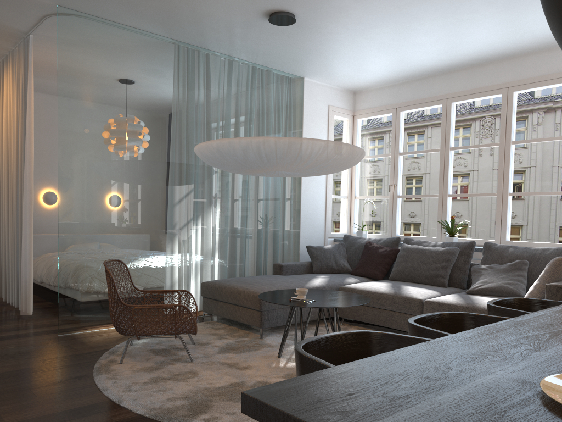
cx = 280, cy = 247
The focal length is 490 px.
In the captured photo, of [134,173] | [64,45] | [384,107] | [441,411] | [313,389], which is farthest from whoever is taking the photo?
[384,107]

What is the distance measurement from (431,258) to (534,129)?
58882 mm

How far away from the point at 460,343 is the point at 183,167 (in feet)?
12.8

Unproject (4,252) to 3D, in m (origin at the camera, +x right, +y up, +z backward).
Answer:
(-3.12, -0.06, -5.47)

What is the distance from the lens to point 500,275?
424cm

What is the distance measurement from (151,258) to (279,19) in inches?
97.6

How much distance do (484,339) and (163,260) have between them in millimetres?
3731

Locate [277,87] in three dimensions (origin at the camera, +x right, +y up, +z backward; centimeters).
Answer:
(-4, 187, -568)

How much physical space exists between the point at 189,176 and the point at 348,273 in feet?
6.86

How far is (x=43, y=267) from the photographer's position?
5.61 metres

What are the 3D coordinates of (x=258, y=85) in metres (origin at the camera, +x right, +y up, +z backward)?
(-0.26, 1.83, -5.48)

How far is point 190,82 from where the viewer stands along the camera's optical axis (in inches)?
193

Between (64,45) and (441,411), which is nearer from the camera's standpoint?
(441,411)

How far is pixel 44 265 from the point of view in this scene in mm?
5614

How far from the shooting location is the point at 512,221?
5700 cm

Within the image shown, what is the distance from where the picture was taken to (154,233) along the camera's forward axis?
4.75 meters

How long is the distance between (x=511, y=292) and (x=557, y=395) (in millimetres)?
3278

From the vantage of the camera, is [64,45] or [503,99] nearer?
[64,45]

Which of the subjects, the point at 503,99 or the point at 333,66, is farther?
the point at 333,66

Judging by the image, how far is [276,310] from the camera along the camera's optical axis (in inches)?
170

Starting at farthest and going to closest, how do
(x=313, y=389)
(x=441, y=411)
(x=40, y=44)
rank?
1. (x=40, y=44)
2. (x=313, y=389)
3. (x=441, y=411)

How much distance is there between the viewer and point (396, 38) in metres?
4.61

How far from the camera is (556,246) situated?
4.72 m
